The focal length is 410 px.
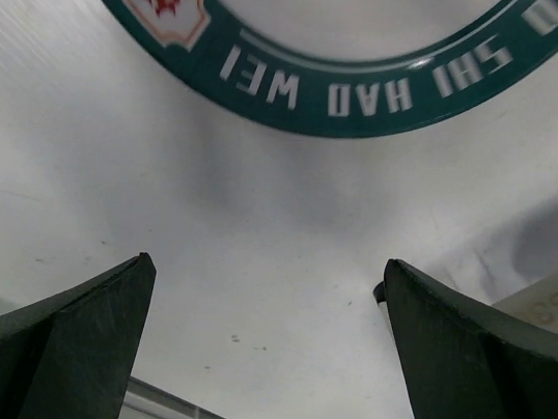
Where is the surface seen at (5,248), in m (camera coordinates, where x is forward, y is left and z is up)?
(0.211, 0.143, -0.020)

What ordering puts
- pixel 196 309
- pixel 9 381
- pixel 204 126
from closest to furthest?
pixel 9 381
pixel 204 126
pixel 196 309

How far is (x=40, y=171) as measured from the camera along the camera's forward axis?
7.32 inches

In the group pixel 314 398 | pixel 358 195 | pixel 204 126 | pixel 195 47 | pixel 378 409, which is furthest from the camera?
pixel 378 409

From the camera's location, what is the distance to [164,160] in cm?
19.0

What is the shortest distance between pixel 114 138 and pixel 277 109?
0.076m

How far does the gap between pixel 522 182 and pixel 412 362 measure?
160 millimetres

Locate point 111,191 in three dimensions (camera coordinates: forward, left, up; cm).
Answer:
(19.8, 8.1, 0.9)

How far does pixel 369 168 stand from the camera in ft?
0.684

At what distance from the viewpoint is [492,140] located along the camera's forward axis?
0.680ft

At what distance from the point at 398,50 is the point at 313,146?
0.057 meters

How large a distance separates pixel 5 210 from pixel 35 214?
13 mm

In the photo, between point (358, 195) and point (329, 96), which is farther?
point (358, 195)

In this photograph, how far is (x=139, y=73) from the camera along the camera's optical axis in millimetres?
164

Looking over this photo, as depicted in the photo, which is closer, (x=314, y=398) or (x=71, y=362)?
(x=71, y=362)

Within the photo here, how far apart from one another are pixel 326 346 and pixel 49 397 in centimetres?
24.7

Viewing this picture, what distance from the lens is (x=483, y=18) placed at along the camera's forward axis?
0.516ft

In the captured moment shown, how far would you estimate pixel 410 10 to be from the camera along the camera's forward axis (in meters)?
0.156

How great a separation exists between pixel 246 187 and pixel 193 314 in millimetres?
107

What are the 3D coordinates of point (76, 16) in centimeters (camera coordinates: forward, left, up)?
(14.8, 7.4, 7.0)

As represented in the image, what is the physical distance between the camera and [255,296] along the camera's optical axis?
260 millimetres

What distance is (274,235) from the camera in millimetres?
229

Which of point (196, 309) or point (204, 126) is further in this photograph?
point (196, 309)
